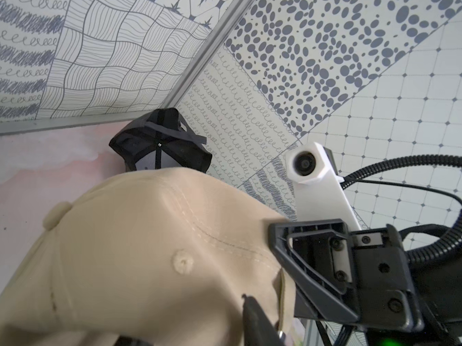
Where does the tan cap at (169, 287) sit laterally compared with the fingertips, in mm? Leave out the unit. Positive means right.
-11
